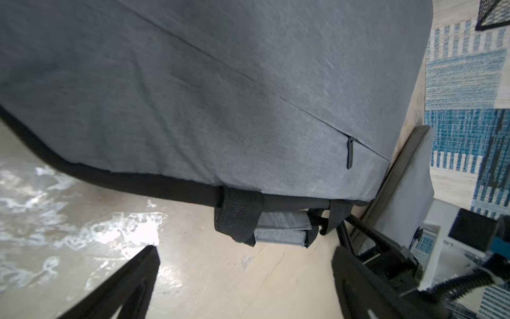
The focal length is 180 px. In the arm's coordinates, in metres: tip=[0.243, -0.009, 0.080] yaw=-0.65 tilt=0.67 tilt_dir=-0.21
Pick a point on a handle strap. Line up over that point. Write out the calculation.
Handle strap: pixel (237, 218)
Where the gripper would land: (219, 225)
Error right in the image: about 0.012 m
Error up in the image: about 0.002 m
Image right, in the arm's axes = (cos(yaw), sin(yaw)) = (cos(-0.65), sin(-0.65)) = (0.796, -0.605)
Image up, in the arm's axes = (-sin(yaw), cos(yaw)) = (0.605, 0.796)
Move = error right * image right + error up * image up = 0.012 * (0.796, -0.605) + 0.002 * (0.605, 0.796) = (0.011, -0.006) m
Goal = tip + move = (0.243, -0.009) + (0.011, -0.006) = (0.254, -0.015) m
Distance to move = sqrt(0.011^2 + (-0.006)^2) = 0.013 m
Already lined up (within 0.02 m)? 0.013 < 0.02, so yes
